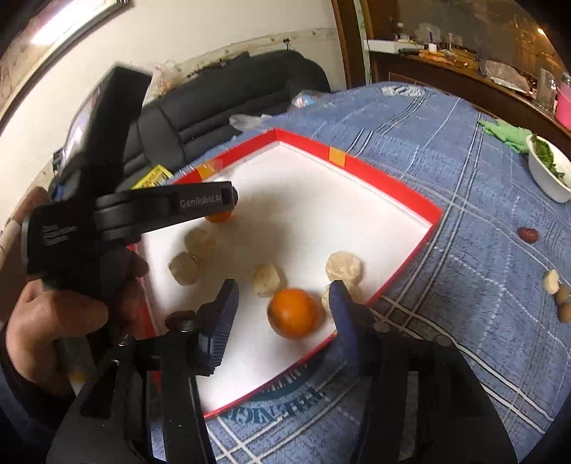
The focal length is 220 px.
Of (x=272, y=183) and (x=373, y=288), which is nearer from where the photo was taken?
(x=373, y=288)

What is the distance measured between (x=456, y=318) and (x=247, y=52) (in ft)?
4.54

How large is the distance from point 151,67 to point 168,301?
4.029ft

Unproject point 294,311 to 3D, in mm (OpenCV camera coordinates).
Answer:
(8, 47, 126)

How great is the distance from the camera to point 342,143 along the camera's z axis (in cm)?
29.0

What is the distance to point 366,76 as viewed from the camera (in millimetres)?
1043

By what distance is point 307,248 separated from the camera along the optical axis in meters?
0.19

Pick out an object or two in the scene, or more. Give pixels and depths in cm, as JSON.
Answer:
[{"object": "red-rimmed white tray", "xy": [394, 186], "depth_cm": 18.8}]

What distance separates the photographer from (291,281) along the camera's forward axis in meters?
0.17

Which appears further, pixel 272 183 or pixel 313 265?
pixel 272 183

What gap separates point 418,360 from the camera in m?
0.06

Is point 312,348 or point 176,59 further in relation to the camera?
point 176,59

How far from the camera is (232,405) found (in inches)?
3.99

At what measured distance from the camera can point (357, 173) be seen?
0.738ft

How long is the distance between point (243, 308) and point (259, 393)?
68mm

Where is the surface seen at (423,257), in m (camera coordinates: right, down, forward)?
(0.120, 0.021, 0.158)

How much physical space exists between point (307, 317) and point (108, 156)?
0.458 feet

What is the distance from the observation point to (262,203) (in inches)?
9.38
